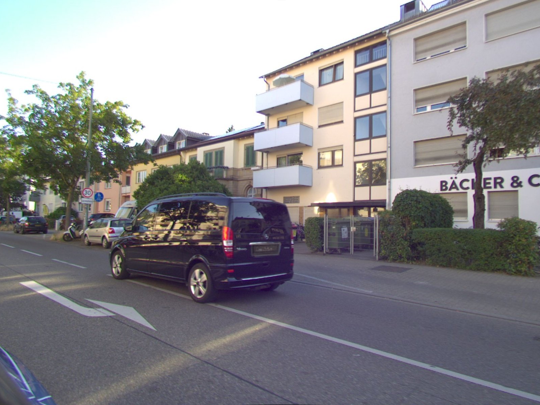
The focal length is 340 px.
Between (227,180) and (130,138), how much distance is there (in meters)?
7.66

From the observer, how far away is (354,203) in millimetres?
19302

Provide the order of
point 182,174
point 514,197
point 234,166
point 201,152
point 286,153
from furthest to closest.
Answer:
point 201,152 → point 234,166 → point 286,153 → point 182,174 → point 514,197

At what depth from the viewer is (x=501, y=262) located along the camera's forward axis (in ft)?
29.5

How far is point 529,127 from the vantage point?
7.19m

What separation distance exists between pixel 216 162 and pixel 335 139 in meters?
11.7

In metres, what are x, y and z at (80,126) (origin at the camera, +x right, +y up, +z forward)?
(-12.94, 5.04, 23.56)

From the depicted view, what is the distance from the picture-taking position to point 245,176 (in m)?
27.2

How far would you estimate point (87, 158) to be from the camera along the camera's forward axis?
22.7 meters

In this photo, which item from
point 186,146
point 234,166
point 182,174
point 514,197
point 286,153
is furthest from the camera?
point 186,146

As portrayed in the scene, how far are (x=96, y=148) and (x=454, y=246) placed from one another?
20353mm

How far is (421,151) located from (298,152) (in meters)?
8.51

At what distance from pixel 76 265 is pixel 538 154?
1823cm

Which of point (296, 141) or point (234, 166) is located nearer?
point (296, 141)

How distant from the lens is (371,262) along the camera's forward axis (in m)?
11.3

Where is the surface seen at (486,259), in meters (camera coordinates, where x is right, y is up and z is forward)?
(6.13, -1.56, 9.26)

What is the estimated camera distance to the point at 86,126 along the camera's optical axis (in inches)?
861

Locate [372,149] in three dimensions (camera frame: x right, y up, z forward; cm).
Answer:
(612, 310, 1979)

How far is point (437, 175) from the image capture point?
16982mm

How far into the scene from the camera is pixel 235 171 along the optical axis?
2765 cm

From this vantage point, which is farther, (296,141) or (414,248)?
(296,141)

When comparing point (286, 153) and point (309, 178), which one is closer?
point (309, 178)

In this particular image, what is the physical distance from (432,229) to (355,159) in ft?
30.9
